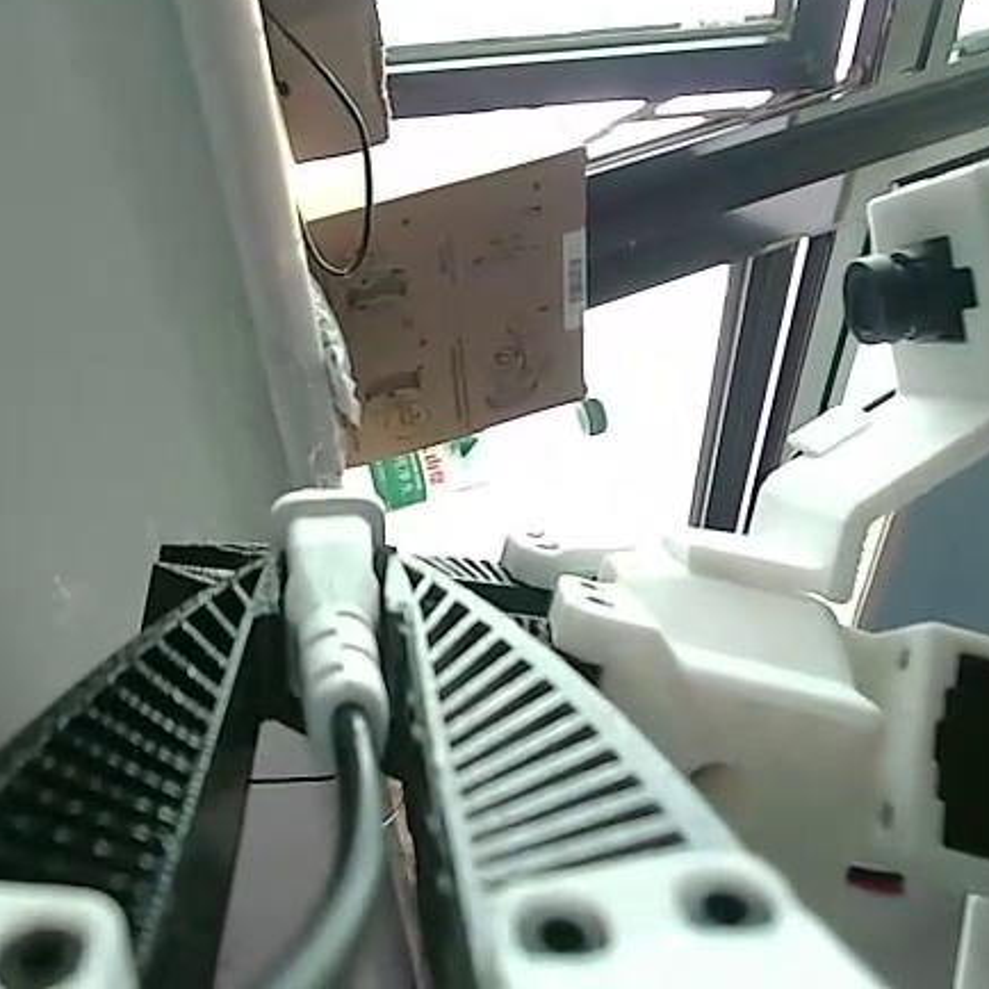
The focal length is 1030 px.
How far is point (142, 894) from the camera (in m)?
0.082
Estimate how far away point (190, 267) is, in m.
0.504
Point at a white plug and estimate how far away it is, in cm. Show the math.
Position in the image: (320, 614)
Opposite edges: (290, 628), (377, 626)
Size in pixels = √((377 - 290)² + (628 - 626)²) = 87 px
Real size ≈ 1.1 cm
Depth = focal length × real size / size in pixels = 1030 × 1.1 / 87 = 13.0 cm
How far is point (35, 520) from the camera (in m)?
0.592
